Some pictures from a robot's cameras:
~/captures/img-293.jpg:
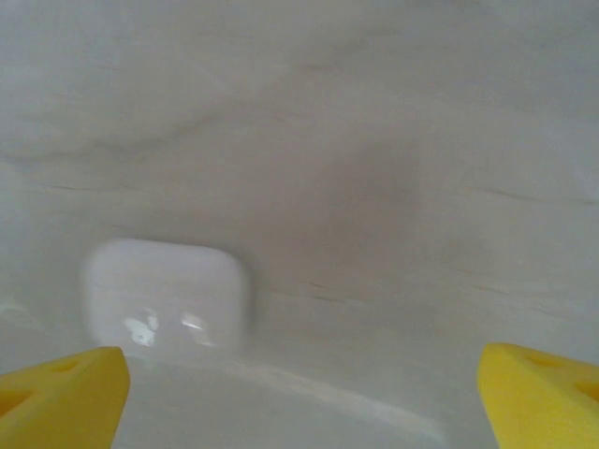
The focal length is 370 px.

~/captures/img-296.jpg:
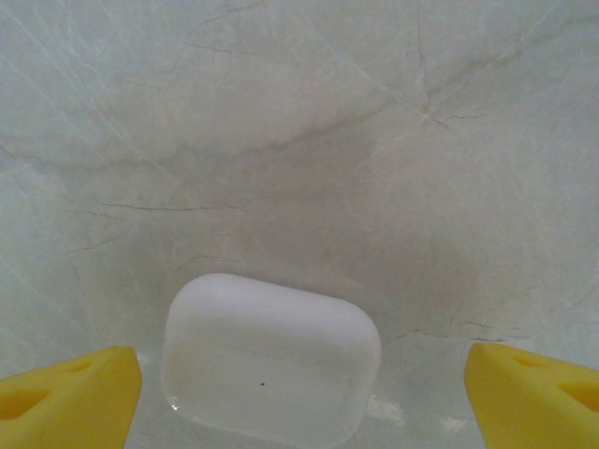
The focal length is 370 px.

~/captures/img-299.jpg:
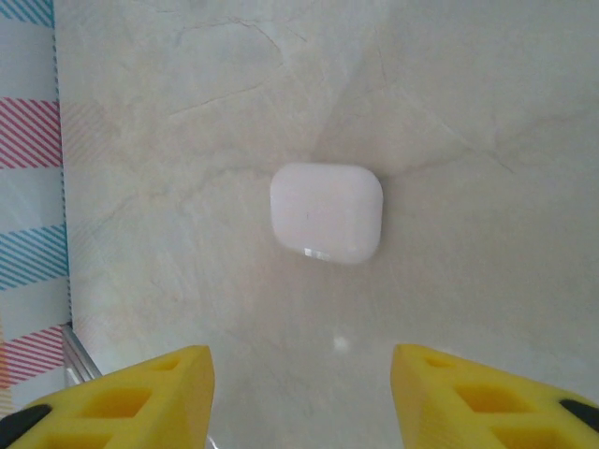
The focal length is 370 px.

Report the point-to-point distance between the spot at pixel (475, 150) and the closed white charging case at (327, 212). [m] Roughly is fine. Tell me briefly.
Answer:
Just about 0.06 m.
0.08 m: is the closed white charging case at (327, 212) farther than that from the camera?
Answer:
yes
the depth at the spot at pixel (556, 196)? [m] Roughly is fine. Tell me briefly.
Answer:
The depth is 0.12 m.
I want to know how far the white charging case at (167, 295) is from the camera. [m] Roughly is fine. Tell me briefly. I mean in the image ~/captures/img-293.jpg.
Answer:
0.15 m from the camera.
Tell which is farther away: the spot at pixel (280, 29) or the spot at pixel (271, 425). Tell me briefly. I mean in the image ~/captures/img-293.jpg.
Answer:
That's the spot at pixel (271, 425).
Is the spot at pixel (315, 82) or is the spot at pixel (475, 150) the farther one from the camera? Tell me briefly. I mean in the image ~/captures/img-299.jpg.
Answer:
I think the spot at pixel (315, 82).
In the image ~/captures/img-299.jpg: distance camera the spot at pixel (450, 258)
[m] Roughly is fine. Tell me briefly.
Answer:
Its depth is about 0.15 m.
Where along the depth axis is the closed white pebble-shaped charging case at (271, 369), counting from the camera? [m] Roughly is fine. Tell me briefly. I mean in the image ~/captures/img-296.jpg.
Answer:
Roughly 0.10 m from the viewpoint.
